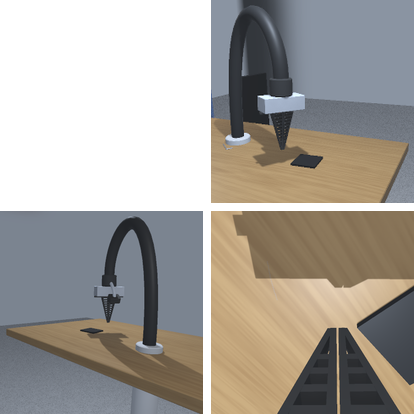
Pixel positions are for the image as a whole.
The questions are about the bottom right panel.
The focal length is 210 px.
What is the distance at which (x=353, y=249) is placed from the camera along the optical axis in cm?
14.0

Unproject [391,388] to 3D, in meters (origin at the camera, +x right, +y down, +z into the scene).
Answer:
(0.074, 0.071, 0.195)

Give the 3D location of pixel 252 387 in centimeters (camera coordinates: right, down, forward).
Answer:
(-5.8, 7.4, 21.6)

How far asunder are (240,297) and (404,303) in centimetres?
12.2

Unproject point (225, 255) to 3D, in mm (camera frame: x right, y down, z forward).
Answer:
(-60, -40, 155)

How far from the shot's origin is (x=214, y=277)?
0.164 m

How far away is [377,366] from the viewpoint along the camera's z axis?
18.4 cm

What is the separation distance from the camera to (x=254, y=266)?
0.156 metres

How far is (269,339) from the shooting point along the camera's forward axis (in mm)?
185

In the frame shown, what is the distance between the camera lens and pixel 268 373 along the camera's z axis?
0.204 meters

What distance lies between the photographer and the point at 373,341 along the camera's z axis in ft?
0.542

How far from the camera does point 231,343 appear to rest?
19.3 cm

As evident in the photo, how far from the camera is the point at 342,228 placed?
0.443 feet
